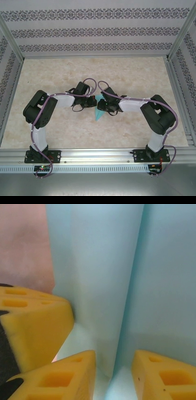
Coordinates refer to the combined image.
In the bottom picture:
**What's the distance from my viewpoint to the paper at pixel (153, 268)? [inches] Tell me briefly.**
3.2 inches or so.

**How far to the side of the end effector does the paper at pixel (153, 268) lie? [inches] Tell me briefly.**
It's 0.6 inches to the right.

